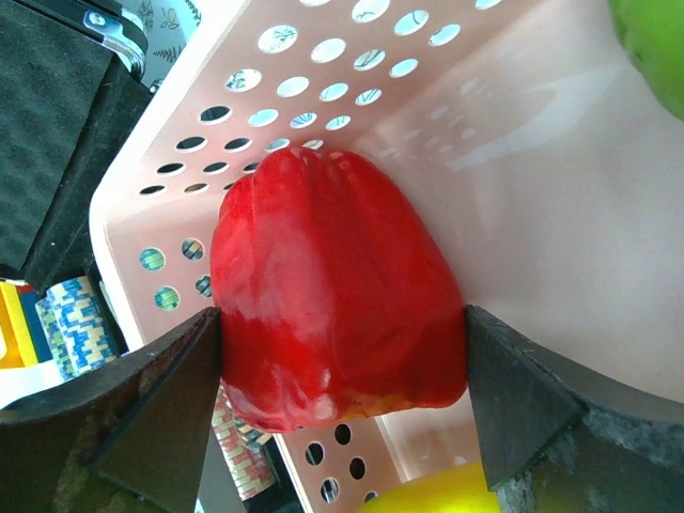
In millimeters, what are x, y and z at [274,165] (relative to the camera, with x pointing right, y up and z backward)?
(-20, 27, -139)

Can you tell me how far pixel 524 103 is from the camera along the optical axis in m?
0.134

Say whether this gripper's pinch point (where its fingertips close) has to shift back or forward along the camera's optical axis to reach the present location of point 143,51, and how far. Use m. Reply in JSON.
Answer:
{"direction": "forward", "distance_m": 0.055}

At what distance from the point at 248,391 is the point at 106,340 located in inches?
9.80

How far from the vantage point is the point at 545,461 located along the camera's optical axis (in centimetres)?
8.6

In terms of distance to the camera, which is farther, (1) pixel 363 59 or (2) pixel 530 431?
(1) pixel 363 59

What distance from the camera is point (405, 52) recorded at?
12.4 cm

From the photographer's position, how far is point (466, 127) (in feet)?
0.483

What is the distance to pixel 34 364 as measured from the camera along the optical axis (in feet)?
1.320

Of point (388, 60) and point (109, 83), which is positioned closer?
point (388, 60)

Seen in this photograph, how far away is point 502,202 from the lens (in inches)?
5.69

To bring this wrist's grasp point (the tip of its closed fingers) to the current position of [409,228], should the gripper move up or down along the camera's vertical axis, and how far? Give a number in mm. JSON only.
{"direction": "up", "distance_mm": 29}

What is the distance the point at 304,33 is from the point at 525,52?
0.067 meters

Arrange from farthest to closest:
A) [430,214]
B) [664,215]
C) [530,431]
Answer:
[430,214] > [664,215] > [530,431]

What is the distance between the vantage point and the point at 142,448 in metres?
0.088

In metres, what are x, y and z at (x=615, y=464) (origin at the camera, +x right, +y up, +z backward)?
(0.038, -0.029, -0.063)

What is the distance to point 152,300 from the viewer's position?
156 millimetres

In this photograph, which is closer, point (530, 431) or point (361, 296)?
point (530, 431)

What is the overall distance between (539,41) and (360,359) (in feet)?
0.329

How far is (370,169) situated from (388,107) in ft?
0.071

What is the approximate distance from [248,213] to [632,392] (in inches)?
4.12

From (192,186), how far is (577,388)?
12.7 cm

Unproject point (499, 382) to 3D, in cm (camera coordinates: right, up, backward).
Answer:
(3.8, -3.0, -11.1)

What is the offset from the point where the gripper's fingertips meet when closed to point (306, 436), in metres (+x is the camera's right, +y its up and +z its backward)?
(-0.014, -0.048, -0.024)

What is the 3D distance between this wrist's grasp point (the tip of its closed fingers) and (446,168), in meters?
0.061

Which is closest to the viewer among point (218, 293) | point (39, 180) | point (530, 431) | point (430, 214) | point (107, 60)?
point (530, 431)

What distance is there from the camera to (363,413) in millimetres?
125
